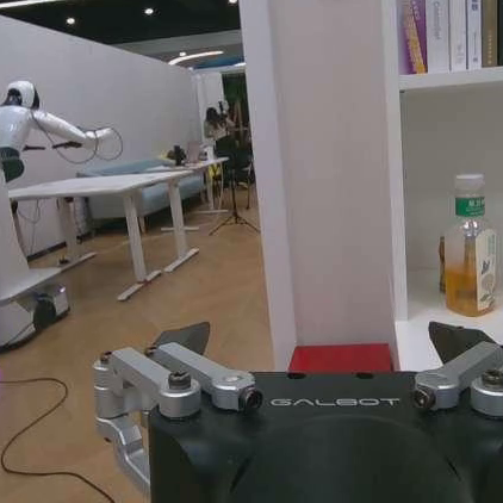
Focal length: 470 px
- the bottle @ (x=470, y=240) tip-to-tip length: 20 centimeters
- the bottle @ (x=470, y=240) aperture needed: 7 centimeters
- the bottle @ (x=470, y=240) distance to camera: 66 centimeters
